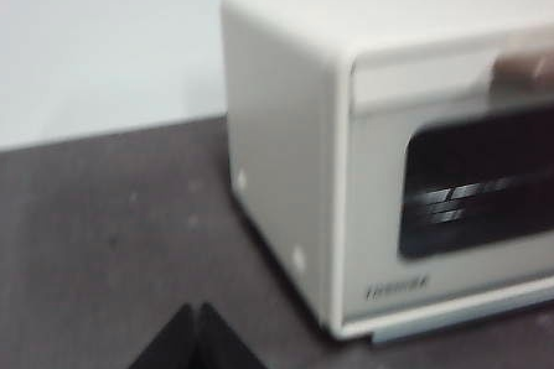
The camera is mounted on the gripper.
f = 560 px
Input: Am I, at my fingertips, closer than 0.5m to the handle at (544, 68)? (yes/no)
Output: yes
